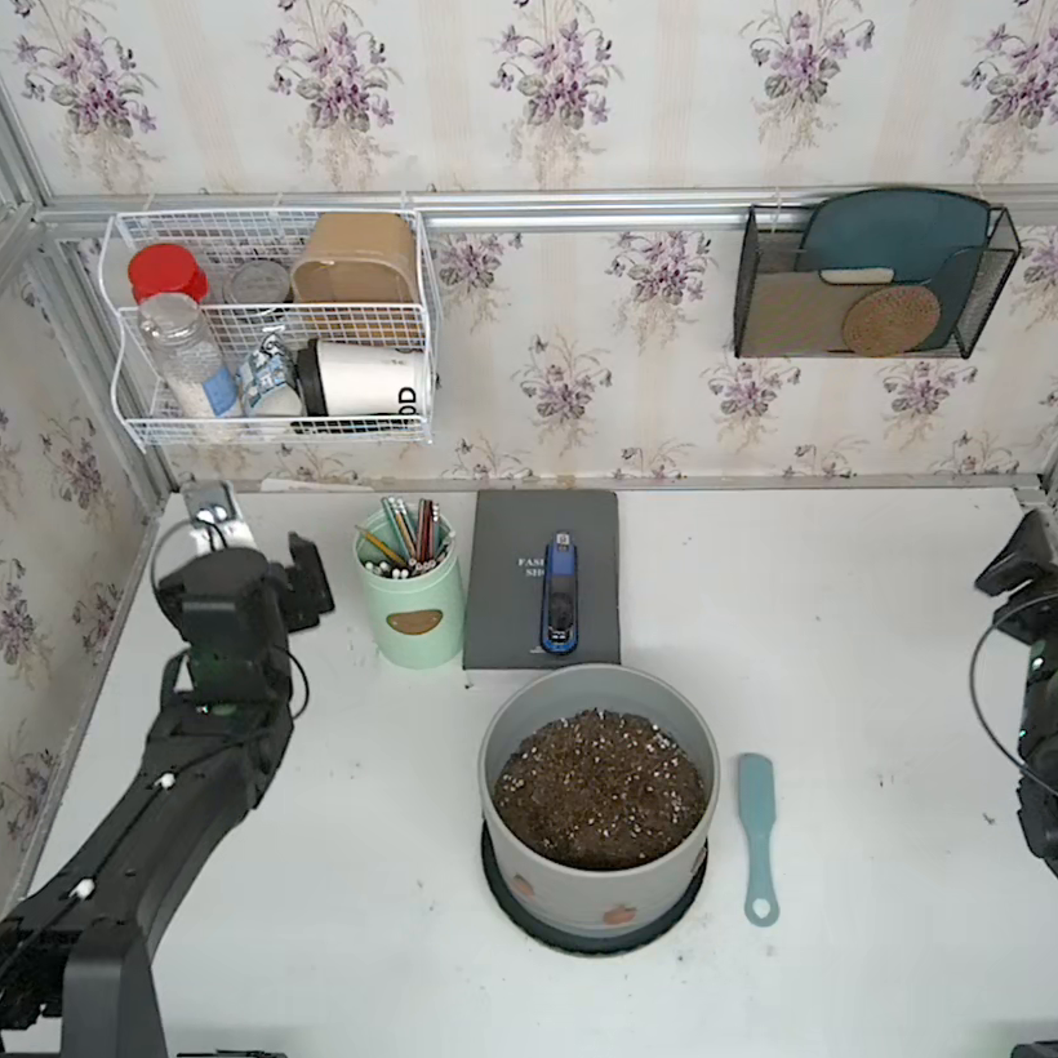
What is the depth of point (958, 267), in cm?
93.9
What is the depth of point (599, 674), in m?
0.843
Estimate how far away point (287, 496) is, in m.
1.246
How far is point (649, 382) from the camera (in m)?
1.165
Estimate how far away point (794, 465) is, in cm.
125.9
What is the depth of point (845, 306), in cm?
97.8
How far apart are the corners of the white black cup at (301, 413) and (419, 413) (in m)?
0.116
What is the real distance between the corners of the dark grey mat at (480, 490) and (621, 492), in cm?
17.6
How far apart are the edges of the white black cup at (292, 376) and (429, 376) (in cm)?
13.3
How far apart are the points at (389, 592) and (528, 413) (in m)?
0.342
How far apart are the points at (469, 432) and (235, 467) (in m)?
0.318
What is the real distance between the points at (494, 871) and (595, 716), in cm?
16.7
